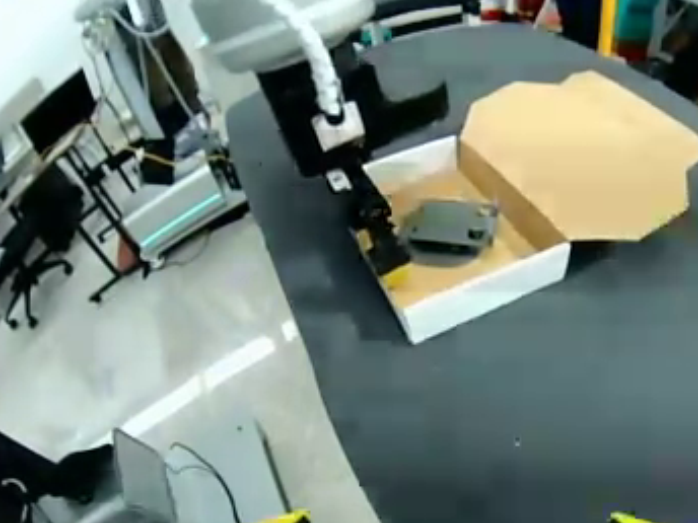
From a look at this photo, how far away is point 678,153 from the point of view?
0.286m

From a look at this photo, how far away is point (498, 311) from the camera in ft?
1.055

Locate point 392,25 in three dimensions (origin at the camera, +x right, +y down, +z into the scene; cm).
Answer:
(23.6, -205.4, 326.0)

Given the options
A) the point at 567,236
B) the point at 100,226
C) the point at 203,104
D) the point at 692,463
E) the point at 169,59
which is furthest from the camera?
the point at 203,104

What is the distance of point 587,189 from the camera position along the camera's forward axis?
0.309 m

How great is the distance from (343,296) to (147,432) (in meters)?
1.243

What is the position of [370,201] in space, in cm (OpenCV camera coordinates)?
(1.3, -4.0, 28.3)

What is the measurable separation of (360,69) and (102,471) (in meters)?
1.051

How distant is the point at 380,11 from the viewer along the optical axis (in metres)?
1.328

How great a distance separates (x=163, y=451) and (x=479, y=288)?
126.9 centimetres

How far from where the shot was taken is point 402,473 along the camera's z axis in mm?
255

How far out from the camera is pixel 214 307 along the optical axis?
1564 mm

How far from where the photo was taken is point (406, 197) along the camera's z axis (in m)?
0.448

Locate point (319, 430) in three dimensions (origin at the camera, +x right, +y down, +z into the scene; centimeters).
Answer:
(-9.2, 45.0, 108.9)

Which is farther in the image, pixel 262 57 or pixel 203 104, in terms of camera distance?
pixel 203 104

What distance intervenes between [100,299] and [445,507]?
216.0 cm

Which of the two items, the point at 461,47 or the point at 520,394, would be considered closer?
the point at 520,394

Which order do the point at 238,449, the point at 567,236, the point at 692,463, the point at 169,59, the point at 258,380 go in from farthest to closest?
the point at 169,59 > the point at 258,380 > the point at 238,449 > the point at 567,236 > the point at 692,463

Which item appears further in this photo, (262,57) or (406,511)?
(406,511)

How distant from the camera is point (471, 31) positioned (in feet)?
2.847

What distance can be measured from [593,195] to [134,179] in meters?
3.096

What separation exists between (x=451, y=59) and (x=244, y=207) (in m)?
1.355

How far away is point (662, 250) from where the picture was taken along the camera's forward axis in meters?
0.321
